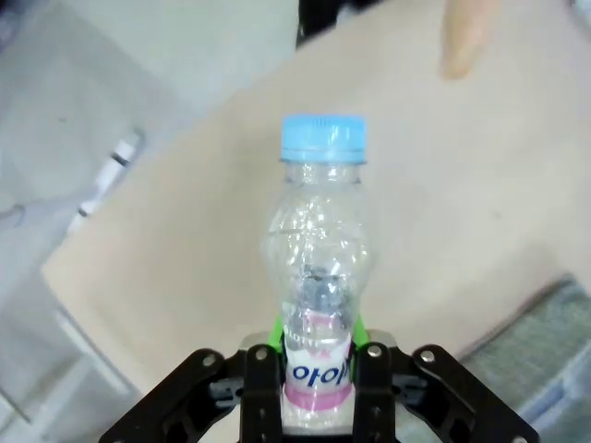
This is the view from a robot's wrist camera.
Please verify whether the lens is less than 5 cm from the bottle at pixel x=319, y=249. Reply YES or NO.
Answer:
NO
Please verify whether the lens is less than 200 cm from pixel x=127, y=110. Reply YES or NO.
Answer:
YES
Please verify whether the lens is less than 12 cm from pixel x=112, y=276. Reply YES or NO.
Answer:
NO
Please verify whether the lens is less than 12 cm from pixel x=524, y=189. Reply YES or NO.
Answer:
NO
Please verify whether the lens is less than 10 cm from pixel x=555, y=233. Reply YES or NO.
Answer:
NO
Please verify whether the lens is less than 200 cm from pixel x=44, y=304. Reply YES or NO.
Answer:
YES
